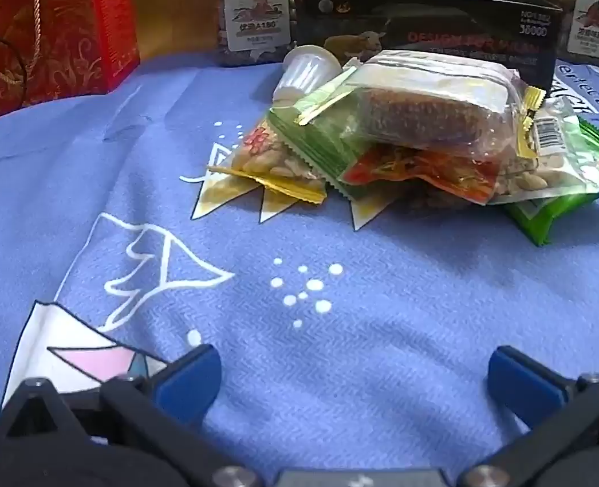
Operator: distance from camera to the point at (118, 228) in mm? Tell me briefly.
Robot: Roughly 206 mm from the viewpoint.
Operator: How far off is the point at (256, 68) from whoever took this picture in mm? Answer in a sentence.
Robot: Its depth is about 391 mm.
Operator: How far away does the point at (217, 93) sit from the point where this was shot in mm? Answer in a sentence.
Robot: It's roughly 338 mm from the lens.
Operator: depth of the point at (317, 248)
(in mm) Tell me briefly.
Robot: Close to 194 mm.
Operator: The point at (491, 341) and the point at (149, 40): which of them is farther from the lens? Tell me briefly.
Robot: The point at (149, 40).
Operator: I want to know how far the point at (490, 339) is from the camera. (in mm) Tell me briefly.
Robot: Depth: 150 mm.
